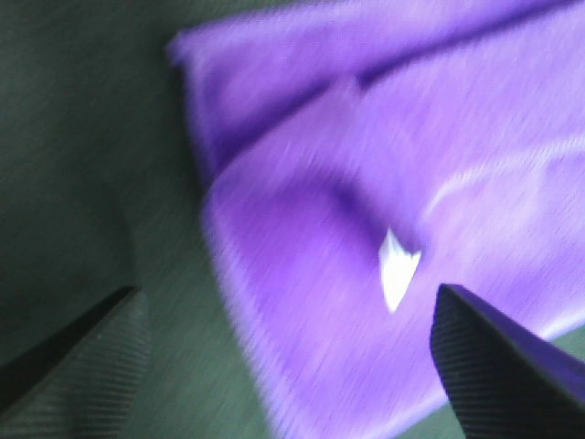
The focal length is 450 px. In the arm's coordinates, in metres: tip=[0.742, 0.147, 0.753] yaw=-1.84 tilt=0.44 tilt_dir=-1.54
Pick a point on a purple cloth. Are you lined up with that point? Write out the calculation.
Purple cloth: at (423, 119)
Where the gripper would land: (257, 281)
Error right in the picture ≈ 0.060 m
Error up in the picture ≈ 0.050 m
Picture right, in the arm's axes = (cos(yaw), sin(yaw)) = (cos(-1.84), sin(-1.84)) = (-0.266, -0.964)
Picture up, in the arm's axes = (-sin(yaw), cos(yaw)) = (0.964, -0.266)
Move = error right * picture right + error up * picture up = 0.060 * (-0.266, -0.964) + 0.050 * (0.964, -0.266) = (0.032, -0.071) m
Goal = tip + move = (0.742, 0.147) + (0.032, -0.071) = (0.774, 0.076) m
Distance to move = sqrt(0.032^2 + (-0.071)^2) = 0.078 m
Lined up (within 0.02 m)? 0.078 >= 0.02, so no
